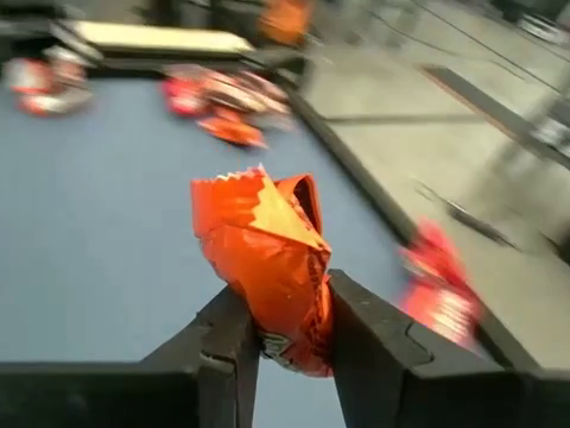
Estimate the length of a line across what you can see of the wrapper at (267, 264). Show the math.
Actual size ≈ 4.9 cm
Edges: (247, 170), (290, 369)
Apparent size = √((290 − 247)² + (369 − 170)²) = 204 px
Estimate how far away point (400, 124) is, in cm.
264.3
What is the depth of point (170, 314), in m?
0.321
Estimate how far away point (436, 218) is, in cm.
196.8
